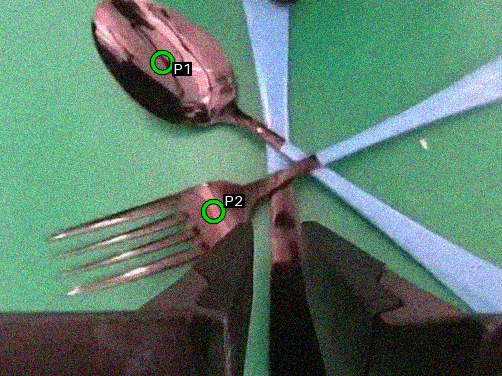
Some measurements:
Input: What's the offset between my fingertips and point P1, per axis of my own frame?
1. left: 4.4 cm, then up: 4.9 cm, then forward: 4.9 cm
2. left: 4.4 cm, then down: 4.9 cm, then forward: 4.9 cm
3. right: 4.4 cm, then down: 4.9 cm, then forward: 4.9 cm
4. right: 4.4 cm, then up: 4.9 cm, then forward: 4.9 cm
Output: 1
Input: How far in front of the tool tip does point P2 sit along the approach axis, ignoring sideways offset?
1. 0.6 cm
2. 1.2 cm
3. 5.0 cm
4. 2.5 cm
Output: 4
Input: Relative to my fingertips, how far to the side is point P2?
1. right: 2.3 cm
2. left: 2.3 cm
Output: 2
